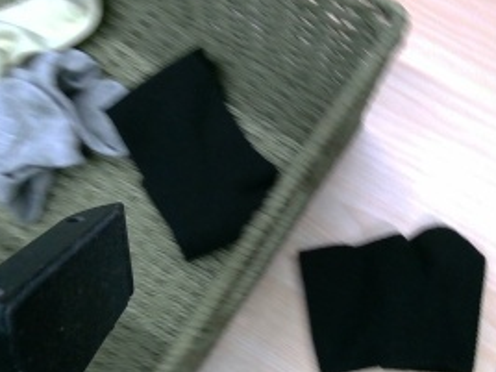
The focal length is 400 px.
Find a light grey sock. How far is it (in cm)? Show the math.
Pixel: (41, 111)
Opposite edges: (10, 74), (75, 164)
Size in pixels = √((75 − 10)² + (164 − 74)²) = 111 px
True size ≈ 7.0 cm
Depth = focal length × true size / size in pixels = 400 × 7.0 / 111 = 25.2 cm
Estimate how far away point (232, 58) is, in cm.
31.1
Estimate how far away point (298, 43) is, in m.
0.258
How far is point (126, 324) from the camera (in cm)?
26.7
